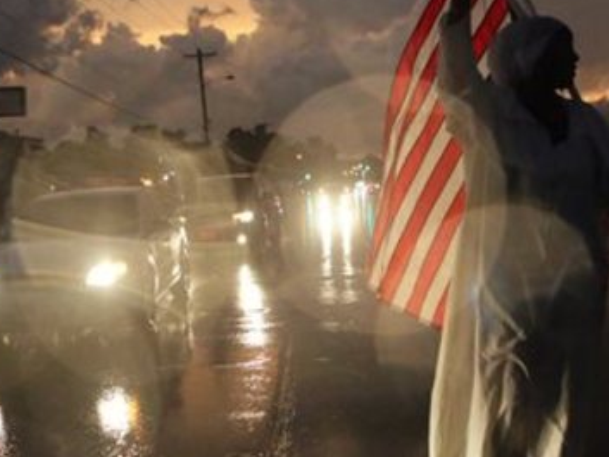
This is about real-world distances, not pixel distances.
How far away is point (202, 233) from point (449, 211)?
15818 millimetres

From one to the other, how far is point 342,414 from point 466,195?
11.2 feet

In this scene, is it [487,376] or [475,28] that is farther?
[475,28]

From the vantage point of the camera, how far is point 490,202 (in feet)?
13.8

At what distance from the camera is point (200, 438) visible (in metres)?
6.88

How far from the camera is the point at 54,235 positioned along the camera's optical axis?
11.0 metres

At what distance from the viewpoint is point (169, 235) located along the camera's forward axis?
39.7 ft

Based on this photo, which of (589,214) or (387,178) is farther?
(387,178)

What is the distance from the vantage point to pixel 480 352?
424cm

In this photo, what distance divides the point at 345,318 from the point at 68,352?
3.46 metres

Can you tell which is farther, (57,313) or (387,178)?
(57,313)

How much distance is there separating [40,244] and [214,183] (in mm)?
11259

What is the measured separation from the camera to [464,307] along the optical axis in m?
4.31

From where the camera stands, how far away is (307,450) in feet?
21.2

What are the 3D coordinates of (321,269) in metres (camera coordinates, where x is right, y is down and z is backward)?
(0.30, 0.73, -19.40)

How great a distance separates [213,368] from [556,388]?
18.8 feet

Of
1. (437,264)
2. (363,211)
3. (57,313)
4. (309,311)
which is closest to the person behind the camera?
(437,264)

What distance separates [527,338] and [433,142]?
1.73m

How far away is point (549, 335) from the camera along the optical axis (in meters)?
4.15

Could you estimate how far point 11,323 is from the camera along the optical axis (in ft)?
31.4

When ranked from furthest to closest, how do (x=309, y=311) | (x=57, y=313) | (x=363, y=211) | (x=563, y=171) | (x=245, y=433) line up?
(x=363, y=211)
(x=309, y=311)
(x=57, y=313)
(x=245, y=433)
(x=563, y=171)

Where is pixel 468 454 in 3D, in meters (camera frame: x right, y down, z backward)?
(0.64, 0.88, -4.29)

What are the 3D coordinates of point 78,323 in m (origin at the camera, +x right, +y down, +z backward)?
(-1.98, 0.83, -9.58)
